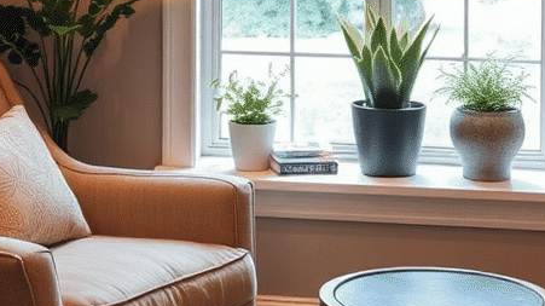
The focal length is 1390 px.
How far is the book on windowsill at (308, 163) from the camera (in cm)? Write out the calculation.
Opposite edges: (269, 162), (338, 161)
Real size ~ 19.6 cm
Size in the image = sqrt((338 - 269)**2 + (162 - 161)**2) = 69 px
Depth = focal length * real size / size in the image = 1390 * 19.6 / 69 = 394.8 cm
